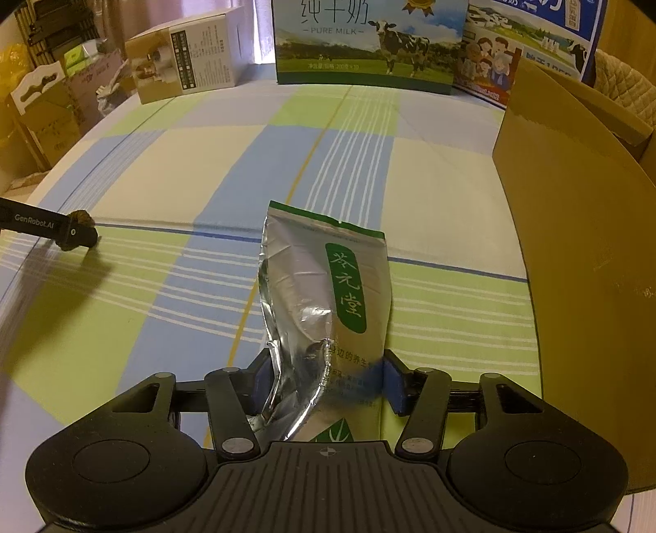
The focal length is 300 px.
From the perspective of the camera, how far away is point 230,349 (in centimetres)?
17.1

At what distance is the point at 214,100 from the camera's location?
37.5 cm

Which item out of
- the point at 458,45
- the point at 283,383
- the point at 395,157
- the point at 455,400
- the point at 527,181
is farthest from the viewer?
the point at 458,45

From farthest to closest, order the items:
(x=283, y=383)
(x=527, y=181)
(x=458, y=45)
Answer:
(x=458, y=45)
(x=527, y=181)
(x=283, y=383)

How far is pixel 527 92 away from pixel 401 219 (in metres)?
0.17

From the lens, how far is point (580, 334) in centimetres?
12.1

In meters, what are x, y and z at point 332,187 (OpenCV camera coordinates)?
(0.005, -0.082, 0.251)

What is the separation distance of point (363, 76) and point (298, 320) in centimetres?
42.4

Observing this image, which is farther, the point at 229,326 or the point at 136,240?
the point at 136,240

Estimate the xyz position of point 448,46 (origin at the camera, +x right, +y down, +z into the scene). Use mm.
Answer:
(178, -349, 322)

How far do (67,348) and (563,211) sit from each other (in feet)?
1.17

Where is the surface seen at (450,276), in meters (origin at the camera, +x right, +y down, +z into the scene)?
(0.086, -0.006, 0.200)

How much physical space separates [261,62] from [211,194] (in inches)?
16.68

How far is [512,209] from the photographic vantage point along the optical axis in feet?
0.78

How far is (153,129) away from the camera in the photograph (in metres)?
0.34

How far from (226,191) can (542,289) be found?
26.2 cm

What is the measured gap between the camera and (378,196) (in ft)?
0.81

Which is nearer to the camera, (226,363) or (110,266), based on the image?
(226,363)

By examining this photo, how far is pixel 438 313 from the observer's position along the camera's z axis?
0.18m

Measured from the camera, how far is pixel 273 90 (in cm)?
38.4

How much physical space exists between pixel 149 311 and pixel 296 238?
0.12 metres

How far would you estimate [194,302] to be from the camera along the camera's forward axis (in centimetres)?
18.8

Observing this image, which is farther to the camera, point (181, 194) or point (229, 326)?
point (181, 194)
